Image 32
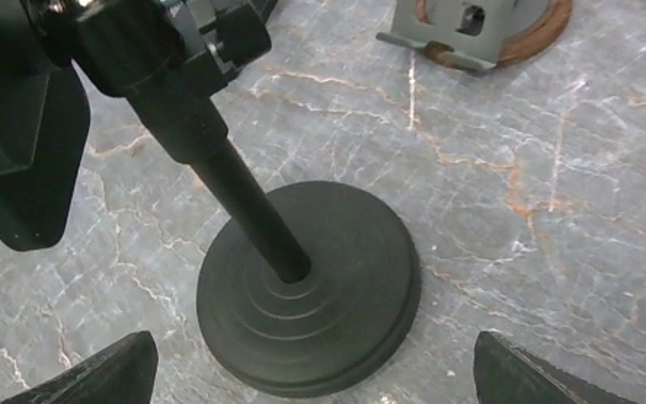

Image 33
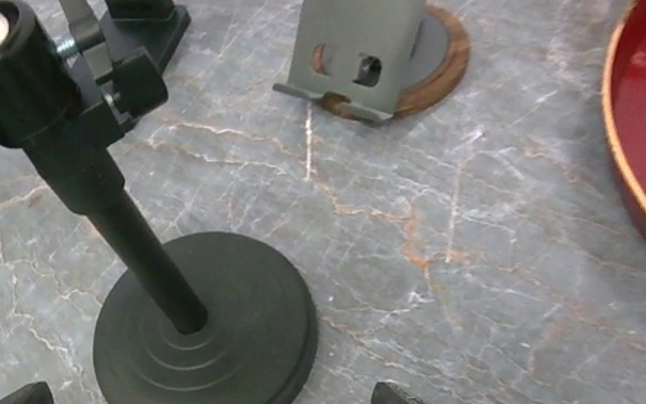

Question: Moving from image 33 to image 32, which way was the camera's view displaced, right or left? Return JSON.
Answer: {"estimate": "left"}

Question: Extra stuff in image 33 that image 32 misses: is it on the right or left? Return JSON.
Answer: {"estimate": "right"}

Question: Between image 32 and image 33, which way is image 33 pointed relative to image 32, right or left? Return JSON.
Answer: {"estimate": "right"}

